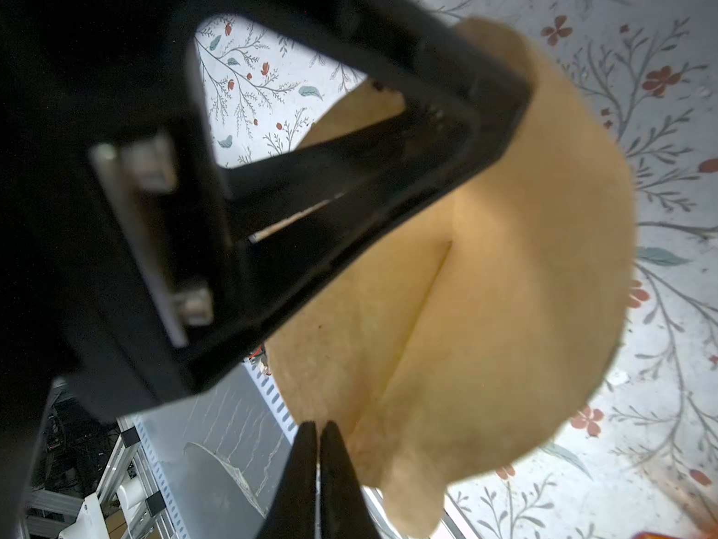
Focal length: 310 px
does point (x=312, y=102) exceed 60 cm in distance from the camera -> no
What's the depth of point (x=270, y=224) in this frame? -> about 6.5 cm
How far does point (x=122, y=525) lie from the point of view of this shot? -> about 65.4 cm
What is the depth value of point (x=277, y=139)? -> about 30.9 cm
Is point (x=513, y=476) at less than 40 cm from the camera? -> yes
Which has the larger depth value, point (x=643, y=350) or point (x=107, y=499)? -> point (x=107, y=499)
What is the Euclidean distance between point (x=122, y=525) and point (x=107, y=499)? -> about 6.4 cm
